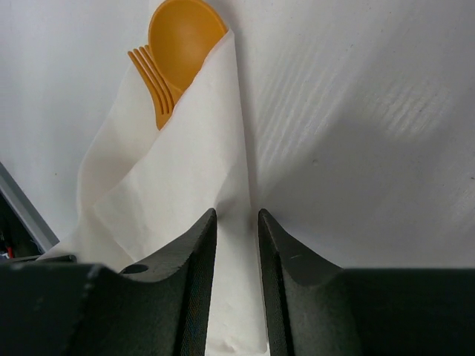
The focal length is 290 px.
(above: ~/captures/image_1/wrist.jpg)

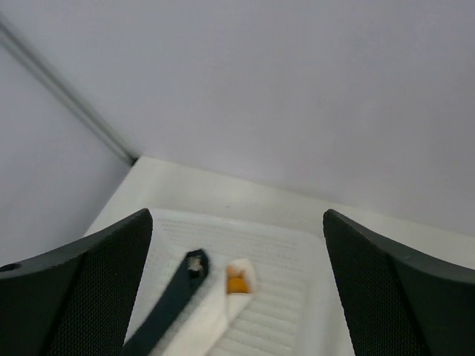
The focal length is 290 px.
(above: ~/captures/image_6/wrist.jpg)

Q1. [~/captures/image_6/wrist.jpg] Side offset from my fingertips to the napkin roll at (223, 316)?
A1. 1.0 in to the left, roughly.

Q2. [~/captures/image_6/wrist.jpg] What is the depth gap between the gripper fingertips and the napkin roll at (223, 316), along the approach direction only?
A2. 1.5 in.

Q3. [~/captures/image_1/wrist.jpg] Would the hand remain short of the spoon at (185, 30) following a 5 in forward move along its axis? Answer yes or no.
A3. No.

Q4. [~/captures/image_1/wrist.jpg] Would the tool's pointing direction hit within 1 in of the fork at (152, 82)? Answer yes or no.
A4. No.

